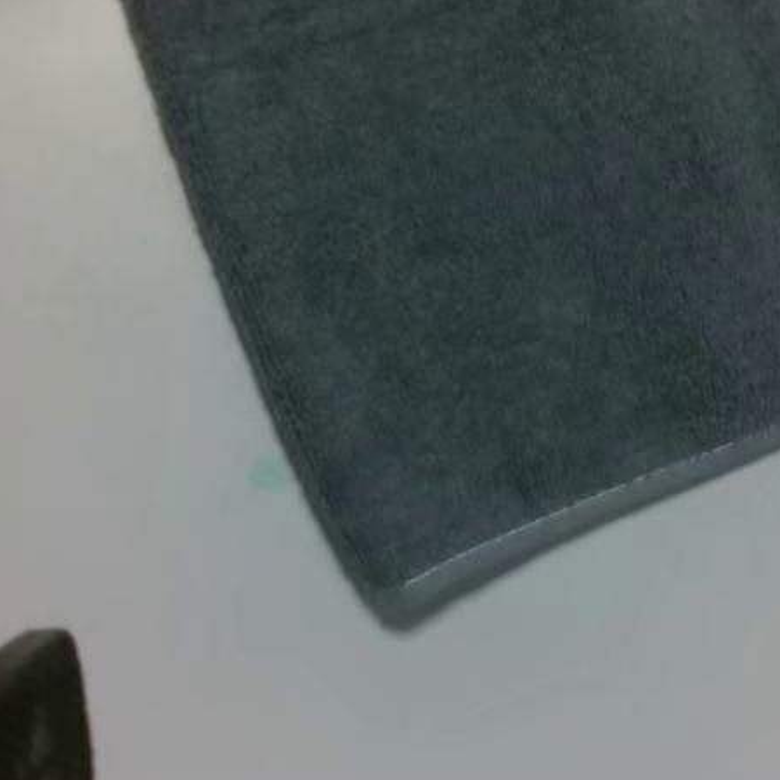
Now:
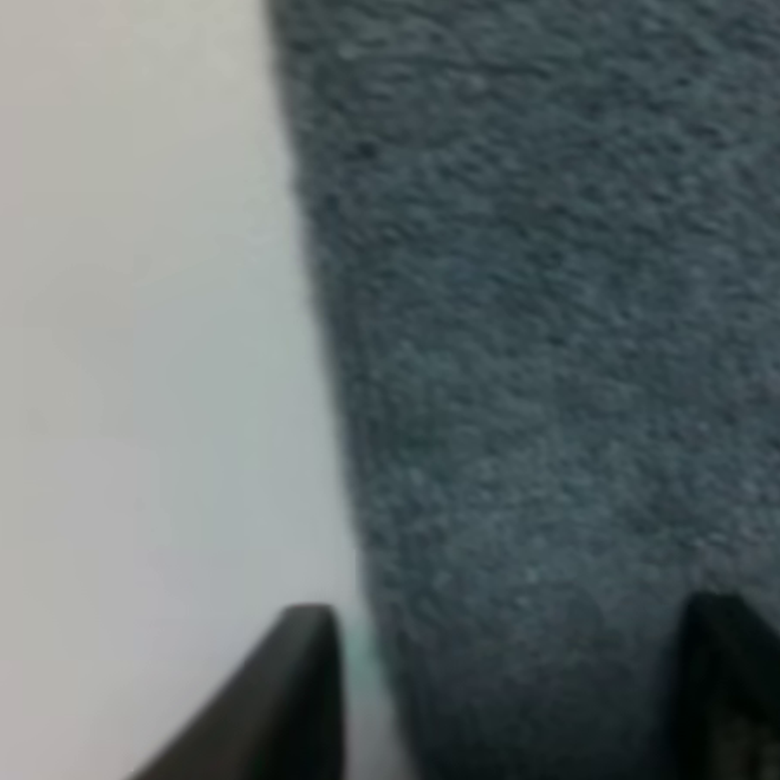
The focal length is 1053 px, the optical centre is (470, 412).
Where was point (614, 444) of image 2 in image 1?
[362, 348]
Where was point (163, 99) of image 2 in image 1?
[162, 247]
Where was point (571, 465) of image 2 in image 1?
[347, 360]
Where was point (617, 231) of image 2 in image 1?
[344, 267]
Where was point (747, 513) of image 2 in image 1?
[420, 368]
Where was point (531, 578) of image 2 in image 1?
[341, 410]
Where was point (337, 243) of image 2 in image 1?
[238, 289]
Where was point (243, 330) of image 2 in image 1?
[205, 331]
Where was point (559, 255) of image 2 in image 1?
[324, 279]
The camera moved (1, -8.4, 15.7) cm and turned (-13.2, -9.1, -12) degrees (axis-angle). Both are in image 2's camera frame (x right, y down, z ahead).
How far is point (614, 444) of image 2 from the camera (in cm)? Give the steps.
Same point in image 1: (362, 348)
Lens distortion: small
With the camera's turn undone = (362, 348) rotated by (13.2, 9.1, 12) degrees = (571, 94)
Shift in y = 94 − 444 = -350 px
Pixels from centre = 94 − 412 = -318 px
Depth = (focal length × move down − pixels from centre × move ahead) ÷ shift = (1053 × (-8.4) − (-318) × 15.7) ÷ (-350) = (-8845.2 − (-4992.6)) ÷ (-350) = -3852.6 ÷ (-350) = 11.0 cm
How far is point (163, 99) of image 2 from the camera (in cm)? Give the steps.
Same point in image 1: (162, 247)
Lens distortion: small
With the camera's turn undone = (162, 247) rotated by (13.2, 9.1, 12) degrees = (389, -52)
Shift in x = 389 − 163 = 226 px
Pixels from centre = 389 − 470 = -81 px
Depth = (focal length × move right − pixels from centre × move ahead) ÷ shift = (1053 × 1 − (-81) × 15.7) ÷ 226 = (1053 − (-1271.7)) ÷ 226 = 2324.7 ÷ 226 = 10.3 cm
